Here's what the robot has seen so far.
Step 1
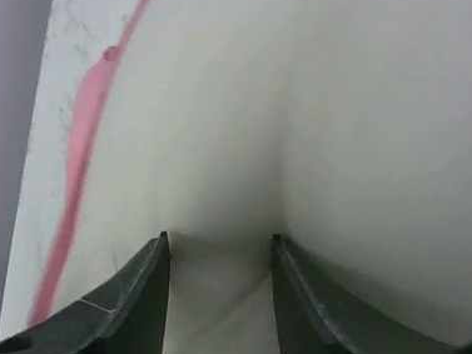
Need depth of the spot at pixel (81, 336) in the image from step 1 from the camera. 7.8 cm
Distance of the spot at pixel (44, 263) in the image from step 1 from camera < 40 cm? no
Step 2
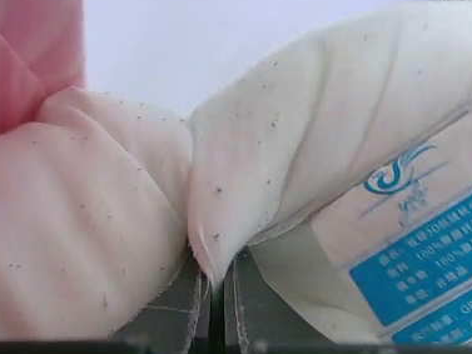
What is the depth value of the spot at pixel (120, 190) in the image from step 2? 12.6 cm
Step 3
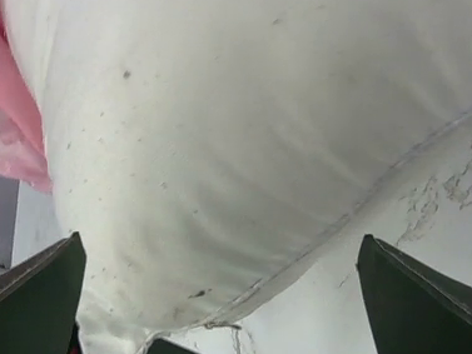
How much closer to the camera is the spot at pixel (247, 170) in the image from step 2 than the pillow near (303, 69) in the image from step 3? 2.8 cm
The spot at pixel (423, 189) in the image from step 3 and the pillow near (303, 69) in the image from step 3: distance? 15.4 cm
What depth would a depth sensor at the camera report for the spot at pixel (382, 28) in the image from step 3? 13.9 cm
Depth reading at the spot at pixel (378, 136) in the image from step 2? 12.6 cm
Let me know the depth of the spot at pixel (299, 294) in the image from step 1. 10.0 cm
